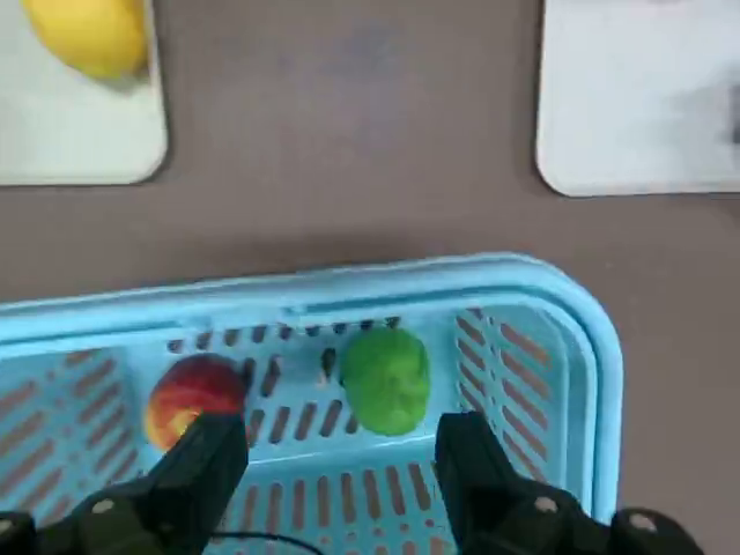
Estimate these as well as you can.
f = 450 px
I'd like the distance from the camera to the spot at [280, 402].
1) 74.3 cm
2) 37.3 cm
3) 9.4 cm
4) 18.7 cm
2) 37.3 cm
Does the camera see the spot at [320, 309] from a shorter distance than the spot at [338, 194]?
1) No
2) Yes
2) Yes
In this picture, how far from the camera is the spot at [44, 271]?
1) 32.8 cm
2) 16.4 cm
1) 32.8 cm
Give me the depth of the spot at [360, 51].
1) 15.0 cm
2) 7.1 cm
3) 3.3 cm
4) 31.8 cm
4) 31.8 cm
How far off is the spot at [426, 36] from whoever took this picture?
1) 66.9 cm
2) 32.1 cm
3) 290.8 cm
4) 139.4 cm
2) 32.1 cm
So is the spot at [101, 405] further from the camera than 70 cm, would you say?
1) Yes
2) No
2) No
